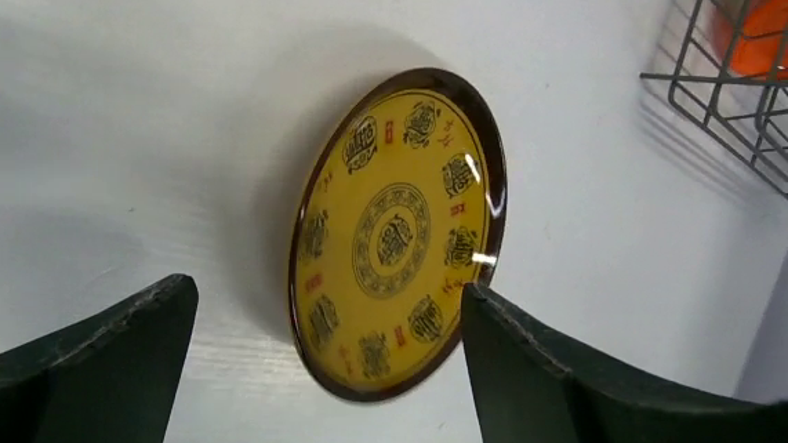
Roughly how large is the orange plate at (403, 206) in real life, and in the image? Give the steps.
True size ≈ 15.6 cm
Edges: (353, 399), (441, 71)
Apparent size = sqrt((441 - 353)^2 + (399 - 71)^2) = 340 px
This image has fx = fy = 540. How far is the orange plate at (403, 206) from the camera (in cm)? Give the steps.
Depth = focal length * true size / apparent size = 540 * 15.6 / 340 = 24.8 cm
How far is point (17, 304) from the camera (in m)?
0.18
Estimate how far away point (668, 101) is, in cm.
39.1
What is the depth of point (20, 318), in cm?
18.0
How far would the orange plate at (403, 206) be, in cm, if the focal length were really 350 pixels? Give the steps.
Depth = focal length * true size / apparent size = 350 * 15.6 / 340 = 16.1 cm
